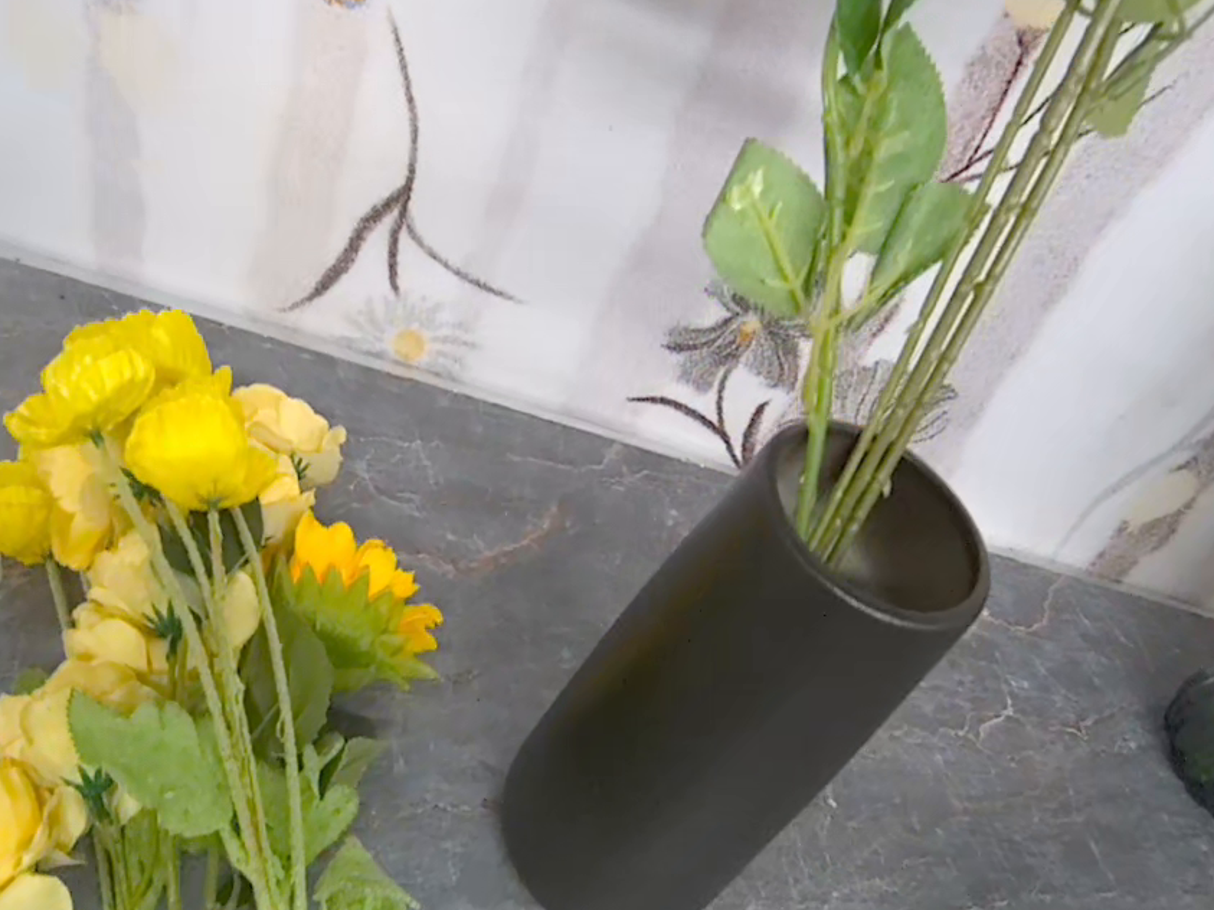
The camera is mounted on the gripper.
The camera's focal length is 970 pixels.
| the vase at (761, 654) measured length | 20.7 centimetres. |
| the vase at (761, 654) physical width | 7.8 centimetres. |
